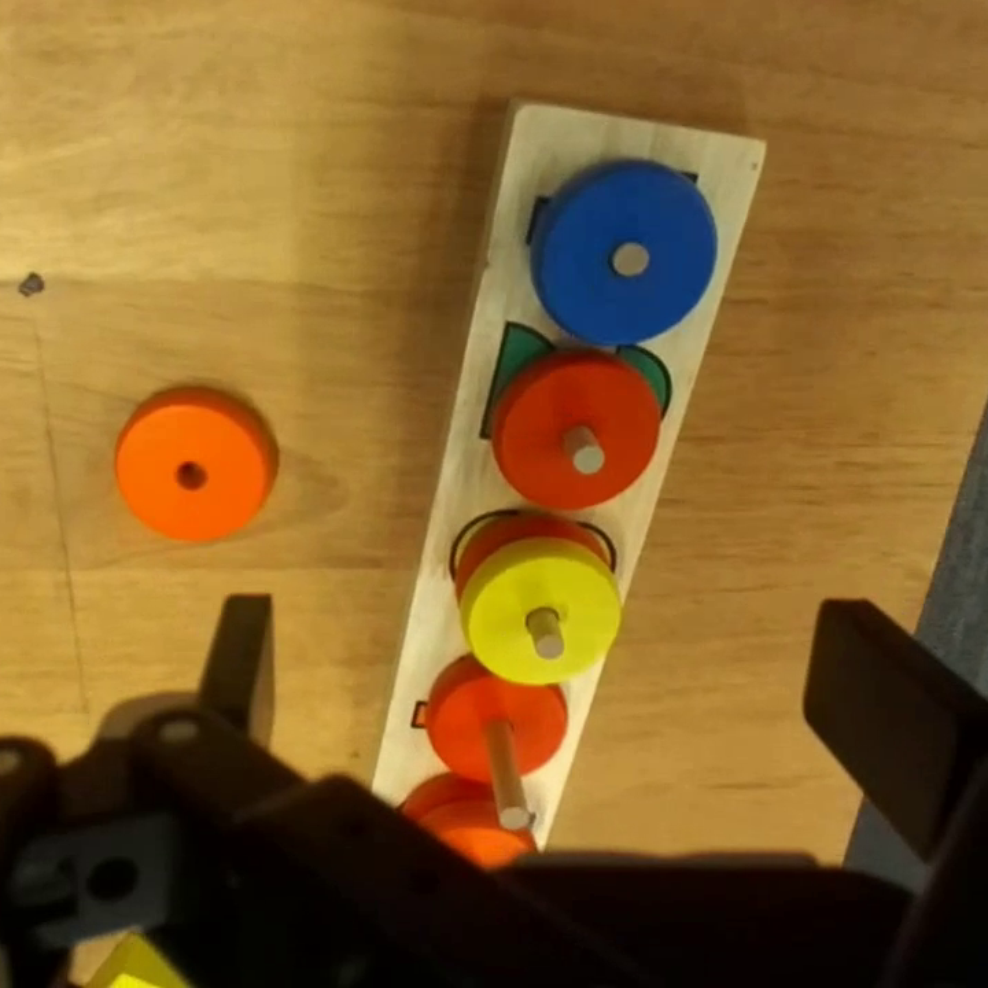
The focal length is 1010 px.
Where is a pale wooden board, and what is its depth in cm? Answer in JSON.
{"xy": [463, 474], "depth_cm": 24.3}
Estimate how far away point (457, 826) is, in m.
0.268
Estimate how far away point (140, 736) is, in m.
0.114
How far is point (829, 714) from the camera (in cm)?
15.5
